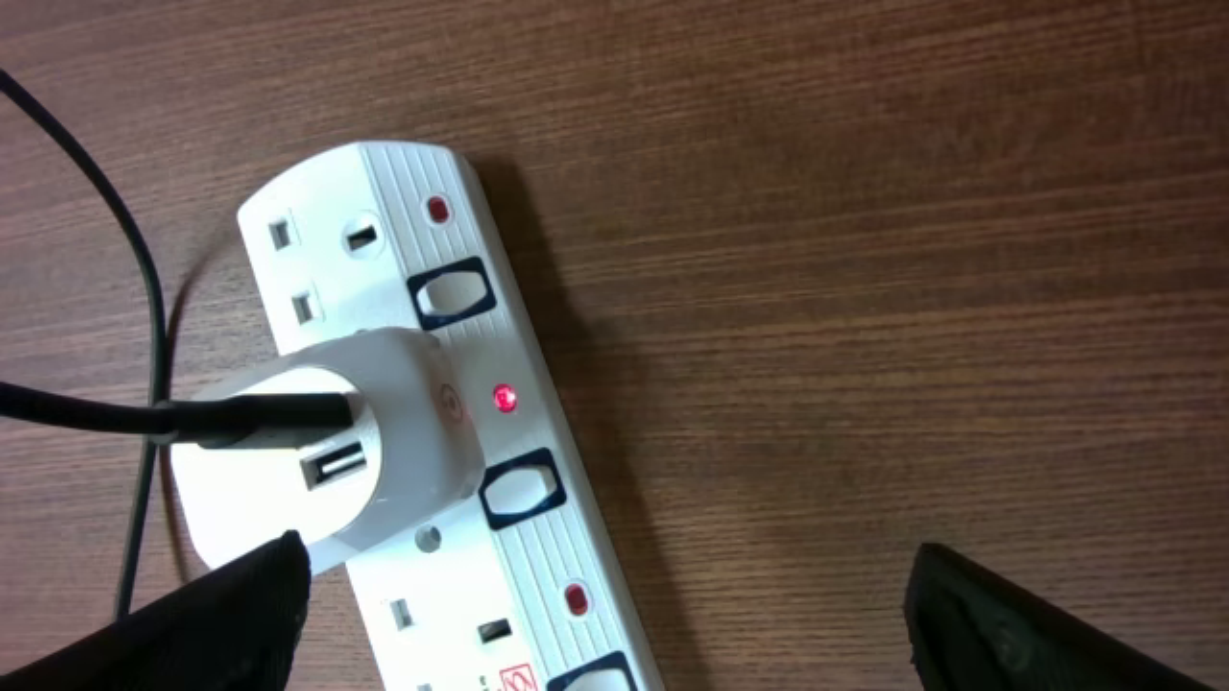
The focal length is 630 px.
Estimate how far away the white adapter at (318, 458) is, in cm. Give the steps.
Physical size ≈ 6.3 cm
Edges: (186, 506), (460, 407)
Size in pixels = sqrt((460 - 186)^2 + (506 - 407)^2) = 291 px
Distance = focal length * physical size / size in pixels = 630 * 6.3 / 291 = 13.6 cm
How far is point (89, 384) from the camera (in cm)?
21.6
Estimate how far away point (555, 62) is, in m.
0.18
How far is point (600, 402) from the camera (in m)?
0.18
